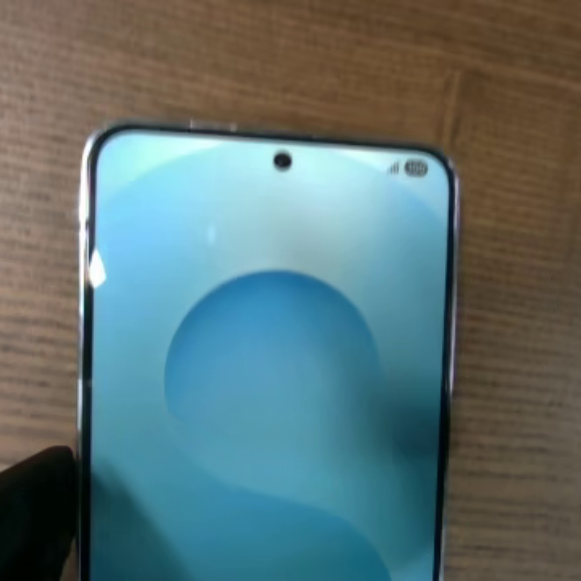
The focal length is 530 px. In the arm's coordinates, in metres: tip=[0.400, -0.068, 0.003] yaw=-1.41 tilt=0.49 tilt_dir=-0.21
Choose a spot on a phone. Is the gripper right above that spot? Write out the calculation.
Phone: pixel (267, 239)
Going straight down, the gripper lands at: (326, 459)
Offset right in the picture: about -0.013 m
Offset up in the picture: about 0.044 m
Picture right, in the arm's axes = (cos(yaw), sin(yaw)) = (cos(-1.41), sin(-1.41)) = (0.160, -0.987)
Picture up, in the arm's axes = (-sin(yaw), cos(yaw)) = (0.987, 0.160)
Move = offset right * picture right + offset up * picture up = -0.013 * (0.160, -0.987) + 0.044 * (0.987, 0.160) = (0.041, 0.020) m
Target = tip + move = (0.400, -0.068) + (0.041, 0.020) = (0.441, -0.048) m
Distance to move = sqrt(0.041^2 + 0.020^2) = 0.046 m
Lined up (within 0.02 m)? 0.046 >= 0.02, so no
